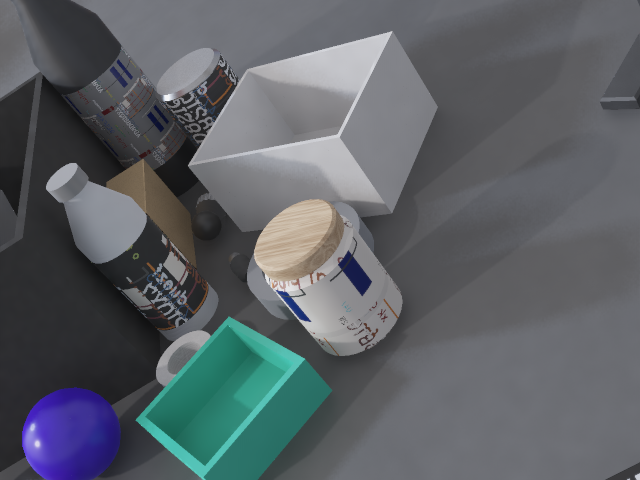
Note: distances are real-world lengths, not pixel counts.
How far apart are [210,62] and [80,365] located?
1.003 feet

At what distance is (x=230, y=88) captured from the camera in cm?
92.0

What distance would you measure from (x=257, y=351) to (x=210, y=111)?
0.274 metres

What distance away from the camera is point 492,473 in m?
0.569

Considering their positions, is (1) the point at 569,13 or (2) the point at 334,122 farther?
(2) the point at 334,122

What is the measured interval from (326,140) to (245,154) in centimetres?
8.4

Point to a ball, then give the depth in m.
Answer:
(71, 435), 0.714 m

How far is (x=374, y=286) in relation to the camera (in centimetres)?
67.4

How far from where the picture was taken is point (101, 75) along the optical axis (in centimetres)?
92.0

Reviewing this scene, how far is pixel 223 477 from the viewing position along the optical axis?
25.52 inches

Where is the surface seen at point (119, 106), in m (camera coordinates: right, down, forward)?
(-0.191, -0.127, 0.938)

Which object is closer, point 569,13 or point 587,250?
point 587,250

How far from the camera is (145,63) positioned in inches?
51.67

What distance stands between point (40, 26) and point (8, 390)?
13.10 inches

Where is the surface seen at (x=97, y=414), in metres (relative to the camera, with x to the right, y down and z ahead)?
(-0.165, 0.130, 0.730)

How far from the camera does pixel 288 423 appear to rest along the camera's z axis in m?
0.670

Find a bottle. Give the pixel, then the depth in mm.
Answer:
[134, 254], 770 mm

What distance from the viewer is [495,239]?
70.6cm

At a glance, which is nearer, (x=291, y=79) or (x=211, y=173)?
(x=211, y=173)
